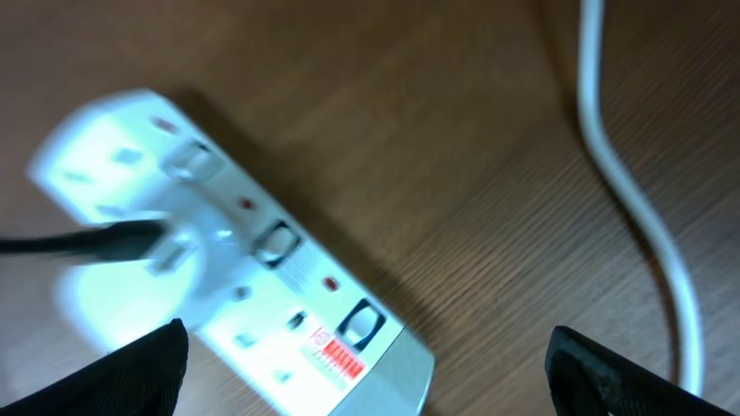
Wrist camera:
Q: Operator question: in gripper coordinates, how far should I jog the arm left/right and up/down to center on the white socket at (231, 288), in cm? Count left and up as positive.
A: +6.0, -3.0
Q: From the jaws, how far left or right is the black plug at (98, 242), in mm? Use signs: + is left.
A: +84
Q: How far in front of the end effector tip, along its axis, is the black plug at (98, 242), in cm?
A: 2.9
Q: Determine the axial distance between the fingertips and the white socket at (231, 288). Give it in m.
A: 0.063
